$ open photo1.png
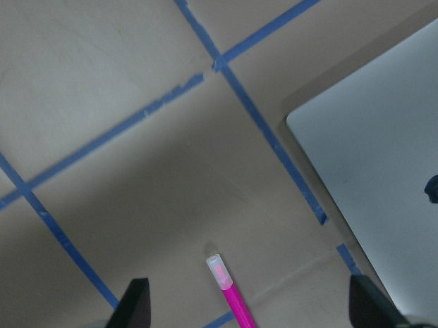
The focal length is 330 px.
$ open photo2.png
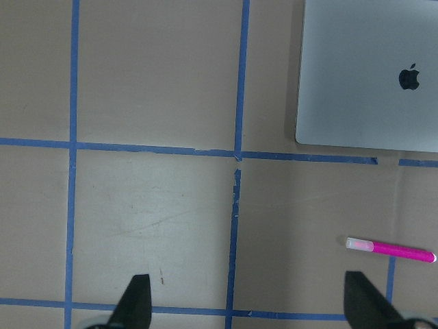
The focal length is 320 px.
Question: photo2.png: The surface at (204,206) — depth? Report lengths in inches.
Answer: Approximately 18.3 inches.

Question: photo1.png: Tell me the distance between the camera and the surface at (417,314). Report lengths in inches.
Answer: Somewhere near 13.9 inches.

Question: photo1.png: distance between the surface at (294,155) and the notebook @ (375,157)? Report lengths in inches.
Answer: Around 3.1 inches.

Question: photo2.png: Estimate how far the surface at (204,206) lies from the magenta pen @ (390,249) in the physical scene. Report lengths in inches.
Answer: Estimated: 11.0 inches.

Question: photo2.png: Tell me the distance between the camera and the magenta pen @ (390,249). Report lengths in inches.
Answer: The depth is 18.2 inches.

